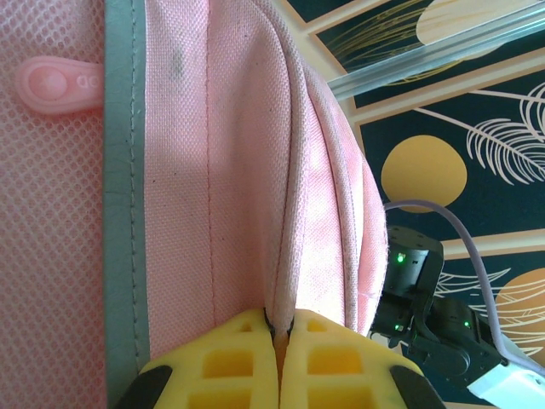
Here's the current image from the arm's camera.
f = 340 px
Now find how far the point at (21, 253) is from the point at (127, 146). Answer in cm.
Close to 3.6 centimetres.

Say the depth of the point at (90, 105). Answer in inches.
I'd estimate 3.4 inches.

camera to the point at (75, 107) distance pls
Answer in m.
It's 0.086 metres away.

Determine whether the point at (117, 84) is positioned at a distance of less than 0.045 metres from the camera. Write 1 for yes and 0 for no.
0

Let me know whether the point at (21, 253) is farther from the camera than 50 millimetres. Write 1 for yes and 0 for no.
1

